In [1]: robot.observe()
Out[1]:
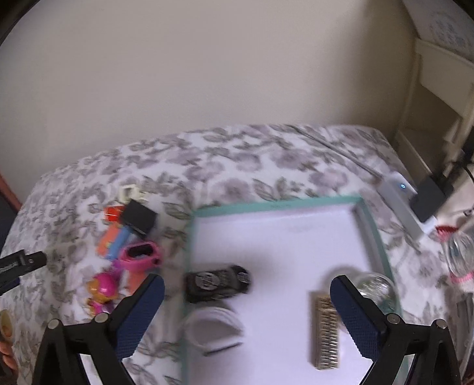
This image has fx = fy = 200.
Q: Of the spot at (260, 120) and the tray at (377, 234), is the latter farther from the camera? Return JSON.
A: {"answer": false}
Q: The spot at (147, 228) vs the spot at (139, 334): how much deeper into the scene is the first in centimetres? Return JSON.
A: {"answer_cm": 19.2}
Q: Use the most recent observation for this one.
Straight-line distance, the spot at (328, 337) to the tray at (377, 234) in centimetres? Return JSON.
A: {"answer_cm": 13.4}
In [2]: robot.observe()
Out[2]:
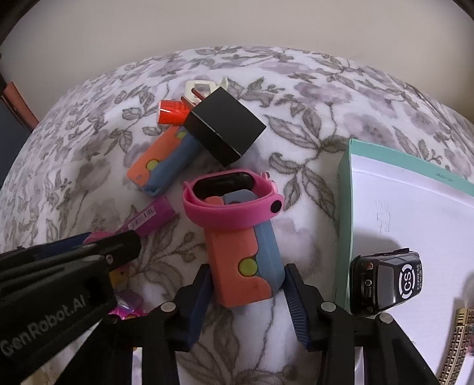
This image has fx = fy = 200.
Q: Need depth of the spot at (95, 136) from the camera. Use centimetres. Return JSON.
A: {"answer_cm": 22.9}
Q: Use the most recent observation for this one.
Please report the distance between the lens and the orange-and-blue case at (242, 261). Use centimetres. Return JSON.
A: {"answer_cm": 10.3}
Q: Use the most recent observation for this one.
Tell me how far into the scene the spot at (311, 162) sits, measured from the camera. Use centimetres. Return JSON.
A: {"answer_cm": 15.4}
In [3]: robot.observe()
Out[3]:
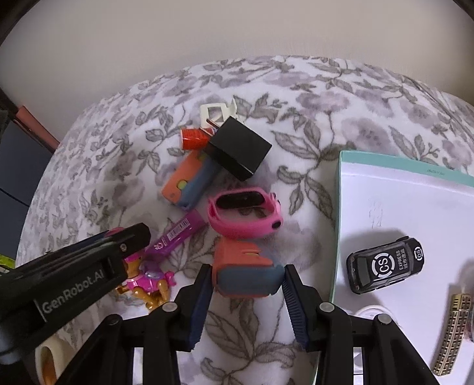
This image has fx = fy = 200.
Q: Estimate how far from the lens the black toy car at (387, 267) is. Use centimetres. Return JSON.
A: {"answer_cm": 10.0}
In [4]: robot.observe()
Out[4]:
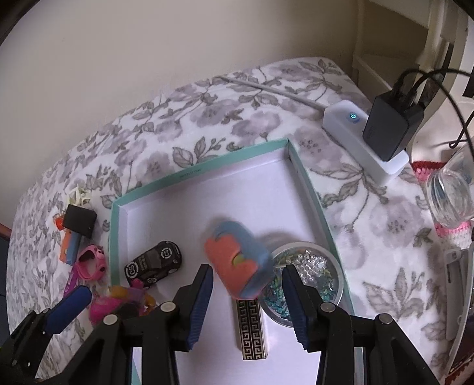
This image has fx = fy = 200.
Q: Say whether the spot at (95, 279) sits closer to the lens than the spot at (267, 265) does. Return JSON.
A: {"answer": false}
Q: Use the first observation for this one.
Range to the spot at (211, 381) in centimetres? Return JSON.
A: {"answer_cm": 13.5}
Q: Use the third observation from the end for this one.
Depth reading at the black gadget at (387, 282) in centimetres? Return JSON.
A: {"answer_cm": 6.3}
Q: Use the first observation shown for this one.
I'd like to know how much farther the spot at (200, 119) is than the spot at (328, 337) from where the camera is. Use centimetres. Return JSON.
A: {"answer_cm": 31.6}
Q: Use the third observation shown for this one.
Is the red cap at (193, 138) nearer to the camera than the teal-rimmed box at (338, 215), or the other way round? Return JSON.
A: {"answer": "teal-rimmed box"}
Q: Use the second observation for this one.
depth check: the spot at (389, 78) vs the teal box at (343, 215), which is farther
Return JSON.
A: {"answer": "spot at (389, 78)"}
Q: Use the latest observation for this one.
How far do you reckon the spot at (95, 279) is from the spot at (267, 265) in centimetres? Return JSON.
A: {"answer_cm": 24.2}
